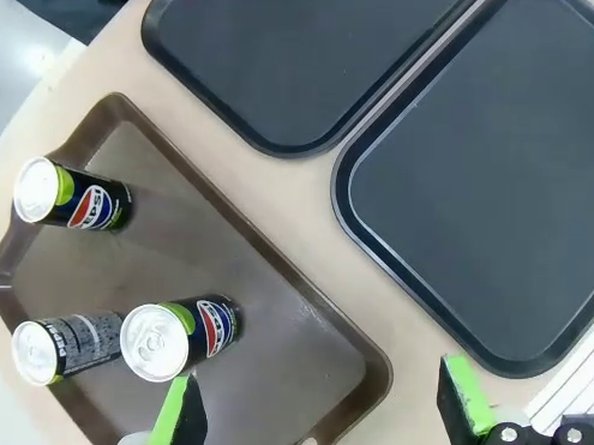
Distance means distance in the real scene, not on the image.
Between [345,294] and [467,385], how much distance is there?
0.853ft

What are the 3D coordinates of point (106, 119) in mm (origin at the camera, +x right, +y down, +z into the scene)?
(-197, -108, 413)

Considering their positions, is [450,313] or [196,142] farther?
[196,142]

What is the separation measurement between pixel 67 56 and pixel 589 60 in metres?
1.392

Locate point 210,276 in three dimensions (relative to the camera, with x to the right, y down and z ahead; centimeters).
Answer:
(-7.8, 4.8, 38.6)

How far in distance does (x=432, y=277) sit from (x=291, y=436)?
0.625ft

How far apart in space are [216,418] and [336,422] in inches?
4.51

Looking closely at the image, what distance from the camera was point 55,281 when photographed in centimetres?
42.0

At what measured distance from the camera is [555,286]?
331mm

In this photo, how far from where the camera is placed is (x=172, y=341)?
265mm

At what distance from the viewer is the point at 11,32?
1267 millimetres

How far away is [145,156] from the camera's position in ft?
1.338

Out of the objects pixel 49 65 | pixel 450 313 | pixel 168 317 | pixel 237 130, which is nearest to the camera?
pixel 168 317

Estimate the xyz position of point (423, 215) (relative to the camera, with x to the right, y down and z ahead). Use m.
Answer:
(0.106, -0.007, 0.357)

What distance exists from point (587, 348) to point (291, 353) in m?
0.395

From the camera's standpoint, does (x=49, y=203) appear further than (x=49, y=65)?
No

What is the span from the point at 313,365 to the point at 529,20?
38.4 cm

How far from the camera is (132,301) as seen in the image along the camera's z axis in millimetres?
399

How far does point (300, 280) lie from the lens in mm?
369

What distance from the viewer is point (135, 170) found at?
40.9 cm

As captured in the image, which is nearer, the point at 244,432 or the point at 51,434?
the point at 244,432

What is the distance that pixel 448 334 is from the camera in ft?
1.139

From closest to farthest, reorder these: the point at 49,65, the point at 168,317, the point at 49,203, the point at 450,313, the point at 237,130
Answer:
the point at 168,317 < the point at 49,203 < the point at 450,313 < the point at 237,130 < the point at 49,65
